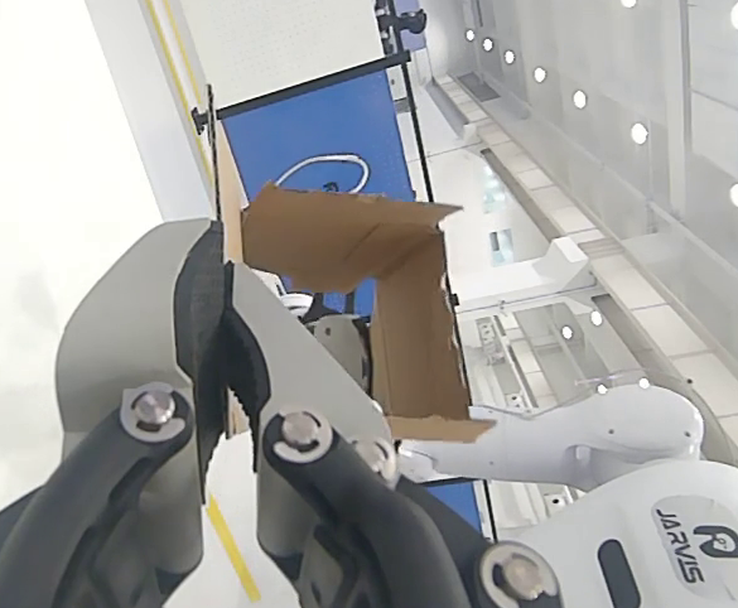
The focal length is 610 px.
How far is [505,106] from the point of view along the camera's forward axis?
847.3 cm

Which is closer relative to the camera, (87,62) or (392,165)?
(87,62)

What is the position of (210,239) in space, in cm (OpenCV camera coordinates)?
(-3.3, -1.3, 12.2)

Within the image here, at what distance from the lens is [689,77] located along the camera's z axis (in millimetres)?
6159

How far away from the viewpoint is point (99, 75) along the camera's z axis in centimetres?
71.5

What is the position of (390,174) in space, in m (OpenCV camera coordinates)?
(0.115, -0.709, 3.395)

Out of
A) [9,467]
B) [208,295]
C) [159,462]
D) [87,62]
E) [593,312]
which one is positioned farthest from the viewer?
[593,312]

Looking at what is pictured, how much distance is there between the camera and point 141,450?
0.083 m

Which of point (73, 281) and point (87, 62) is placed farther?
point (87, 62)

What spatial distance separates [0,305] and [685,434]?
703 millimetres

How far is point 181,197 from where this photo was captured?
270.2 centimetres

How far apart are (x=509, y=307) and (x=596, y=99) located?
2.559m

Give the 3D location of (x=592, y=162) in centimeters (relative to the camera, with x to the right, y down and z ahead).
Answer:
(260.8, -169.3, 778.5)

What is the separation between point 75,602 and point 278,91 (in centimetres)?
329.4

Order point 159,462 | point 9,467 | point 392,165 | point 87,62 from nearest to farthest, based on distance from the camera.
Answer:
point 159,462, point 9,467, point 87,62, point 392,165

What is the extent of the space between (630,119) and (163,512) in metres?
7.656

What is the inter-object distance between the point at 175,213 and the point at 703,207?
18.470 ft

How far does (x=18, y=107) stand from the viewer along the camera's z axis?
51.1cm

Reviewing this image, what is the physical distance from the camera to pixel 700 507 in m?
0.558

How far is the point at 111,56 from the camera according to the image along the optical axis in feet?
7.258

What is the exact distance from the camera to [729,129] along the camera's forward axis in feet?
19.477

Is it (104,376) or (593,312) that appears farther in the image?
(593,312)

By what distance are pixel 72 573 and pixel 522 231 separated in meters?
7.780
